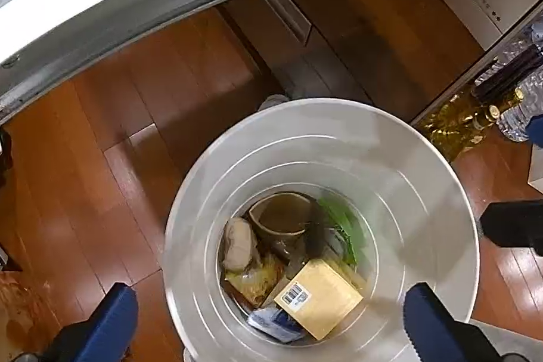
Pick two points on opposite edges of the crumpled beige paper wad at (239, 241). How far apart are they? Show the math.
Actual size ~ 6.8 cm
Edges: (238, 272), (241, 217)
Size in the image = sqrt((241 - 238)**2 + (272 - 217)**2) = 55 px
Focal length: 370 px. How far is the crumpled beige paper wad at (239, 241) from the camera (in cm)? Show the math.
Distance = focal length * actual size / size in the image = 370 * 6.8 / 55 = 45.7 cm
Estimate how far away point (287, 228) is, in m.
0.473
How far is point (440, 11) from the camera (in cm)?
29.4
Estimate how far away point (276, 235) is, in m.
0.458
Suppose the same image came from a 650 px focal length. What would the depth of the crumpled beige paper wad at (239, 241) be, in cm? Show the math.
Distance = focal length * actual size / size in the image = 650 * 6.8 / 55 = 80.4 cm
